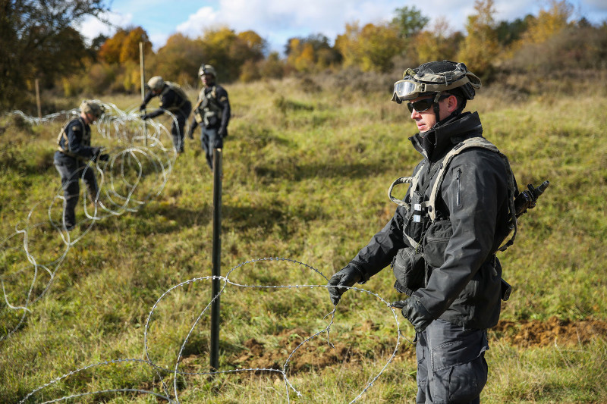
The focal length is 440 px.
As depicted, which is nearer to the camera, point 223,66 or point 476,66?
point 476,66

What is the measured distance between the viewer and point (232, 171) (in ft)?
28.0

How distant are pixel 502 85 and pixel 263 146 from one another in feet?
37.1

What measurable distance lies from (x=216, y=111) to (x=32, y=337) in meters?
4.93

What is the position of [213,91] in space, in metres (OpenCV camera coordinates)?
(-1.69, -2.08, 8.17)

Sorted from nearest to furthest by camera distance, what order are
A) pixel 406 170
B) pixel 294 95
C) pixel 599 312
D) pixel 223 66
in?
1. pixel 599 312
2. pixel 406 170
3. pixel 294 95
4. pixel 223 66

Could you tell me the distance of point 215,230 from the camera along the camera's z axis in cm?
388

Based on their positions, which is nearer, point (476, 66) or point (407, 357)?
point (407, 357)

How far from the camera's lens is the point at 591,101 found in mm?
12680

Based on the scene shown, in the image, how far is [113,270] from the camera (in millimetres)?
5754

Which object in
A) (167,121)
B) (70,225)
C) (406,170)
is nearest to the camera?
(70,225)

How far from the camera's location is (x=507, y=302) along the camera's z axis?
16.7 ft

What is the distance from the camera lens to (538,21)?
103ft

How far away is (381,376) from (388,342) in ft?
2.40

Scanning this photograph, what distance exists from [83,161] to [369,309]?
5.20 m

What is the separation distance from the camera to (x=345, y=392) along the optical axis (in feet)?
11.5

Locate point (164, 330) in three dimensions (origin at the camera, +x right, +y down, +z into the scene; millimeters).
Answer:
(-1437, 1324, 4492)

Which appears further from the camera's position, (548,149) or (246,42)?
(246,42)

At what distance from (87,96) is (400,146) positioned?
1667 cm

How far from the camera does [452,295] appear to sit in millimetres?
1885

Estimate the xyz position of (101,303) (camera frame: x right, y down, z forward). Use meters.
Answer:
(-2.41, 1.21, 5.20)

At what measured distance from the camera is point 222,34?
117ft

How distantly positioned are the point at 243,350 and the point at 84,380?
4.84 feet
